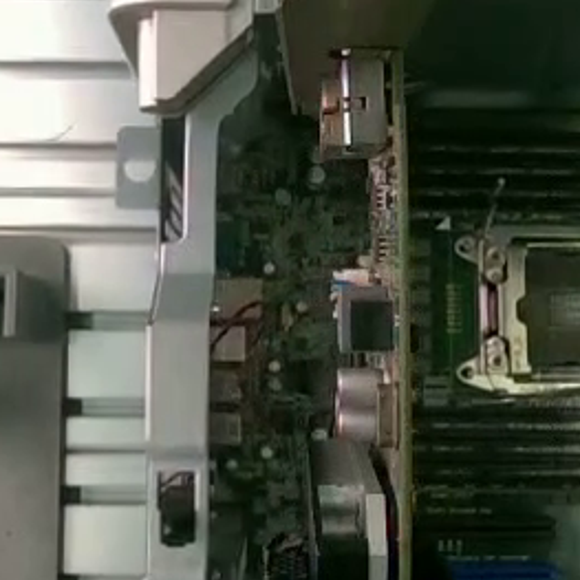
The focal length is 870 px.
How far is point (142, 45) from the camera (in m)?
0.251
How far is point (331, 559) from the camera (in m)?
0.130
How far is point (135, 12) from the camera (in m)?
0.246
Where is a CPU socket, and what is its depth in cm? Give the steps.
Position in the image: (567, 296)
Edges: (567, 228), (570, 391)
Size in the image = √((570 - 567)² + (391 - 228)²) = 163 px
Actual size ≈ 7.3 cm
Distance = focal length × actual size / size in the image = 870 × 7.3 / 163 = 39.0 cm
